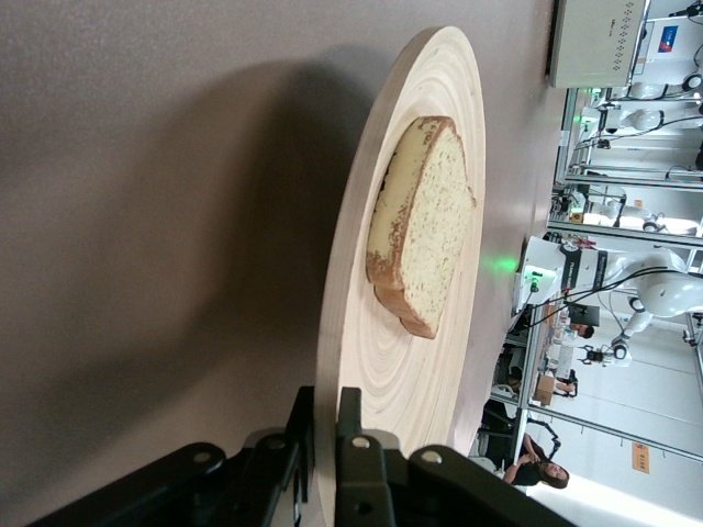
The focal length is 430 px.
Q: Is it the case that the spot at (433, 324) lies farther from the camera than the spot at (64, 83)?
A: yep
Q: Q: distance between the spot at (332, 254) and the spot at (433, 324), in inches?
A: It's about 4.7 inches.
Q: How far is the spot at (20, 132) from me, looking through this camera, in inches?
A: It's roughly 4.6 inches from the lens.
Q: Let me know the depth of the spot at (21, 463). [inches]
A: Its depth is about 5.1 inches.
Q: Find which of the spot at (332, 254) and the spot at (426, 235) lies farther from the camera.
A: The spot at (426, 235), it's more distant.
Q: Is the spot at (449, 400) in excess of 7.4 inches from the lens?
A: yep
